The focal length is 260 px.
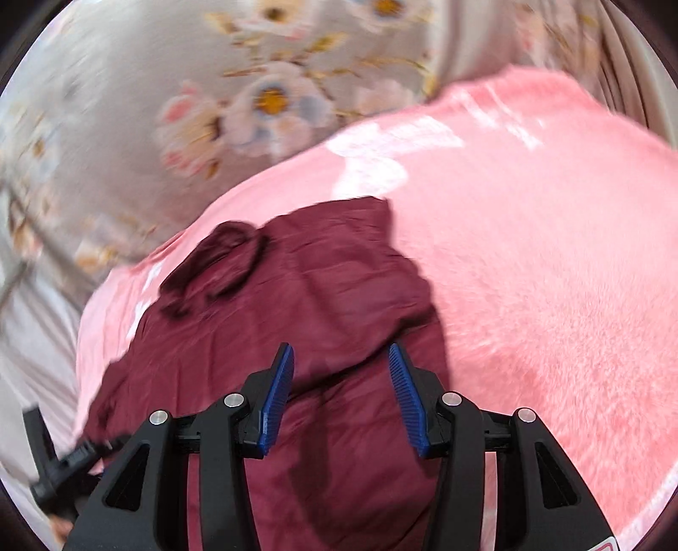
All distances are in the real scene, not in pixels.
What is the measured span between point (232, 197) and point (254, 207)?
0.400 feet

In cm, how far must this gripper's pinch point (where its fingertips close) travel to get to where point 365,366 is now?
3.1

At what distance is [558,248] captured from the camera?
0.152 meters

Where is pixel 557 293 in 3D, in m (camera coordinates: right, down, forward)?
(0.149, 0.006, 0.135)

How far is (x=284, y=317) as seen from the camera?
0.220 metres

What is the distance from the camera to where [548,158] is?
0.701 ft

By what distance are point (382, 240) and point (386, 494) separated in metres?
0.185

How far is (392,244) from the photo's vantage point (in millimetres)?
247

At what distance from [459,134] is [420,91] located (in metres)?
0.207

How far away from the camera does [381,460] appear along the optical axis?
0.108m

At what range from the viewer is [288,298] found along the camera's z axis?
23.4 cm

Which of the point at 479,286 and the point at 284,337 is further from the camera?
the point at 284,337

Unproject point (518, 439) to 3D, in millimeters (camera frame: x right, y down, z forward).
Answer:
(52, 45, 54)

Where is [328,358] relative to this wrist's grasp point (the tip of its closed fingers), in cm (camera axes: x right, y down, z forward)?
(-0.9, 1.2, 3.7)

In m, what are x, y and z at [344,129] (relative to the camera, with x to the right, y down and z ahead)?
(0.008, -0.333, 0.496)

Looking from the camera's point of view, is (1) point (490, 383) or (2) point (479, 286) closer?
(1) point (490, 383)

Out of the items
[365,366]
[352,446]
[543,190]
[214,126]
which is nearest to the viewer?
[352,446]

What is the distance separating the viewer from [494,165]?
0.812ft

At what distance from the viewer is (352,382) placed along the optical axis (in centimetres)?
15.1

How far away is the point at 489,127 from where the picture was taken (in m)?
0.312

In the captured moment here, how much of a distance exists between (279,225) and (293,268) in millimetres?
97

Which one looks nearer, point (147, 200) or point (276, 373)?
point (276, 373)

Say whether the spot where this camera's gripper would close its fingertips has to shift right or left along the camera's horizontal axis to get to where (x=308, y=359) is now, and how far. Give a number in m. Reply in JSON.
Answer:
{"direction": "left", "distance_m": 0.023}

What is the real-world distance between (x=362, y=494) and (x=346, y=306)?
12.6 cm

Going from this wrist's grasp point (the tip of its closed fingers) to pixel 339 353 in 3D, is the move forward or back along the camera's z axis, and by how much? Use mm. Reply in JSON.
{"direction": "forward", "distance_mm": 36}

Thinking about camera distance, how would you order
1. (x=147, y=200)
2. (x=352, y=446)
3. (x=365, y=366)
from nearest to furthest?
(x=352, y=446), (x=365, y=366), (x=147, y=200)

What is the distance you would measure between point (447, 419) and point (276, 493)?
119 mm
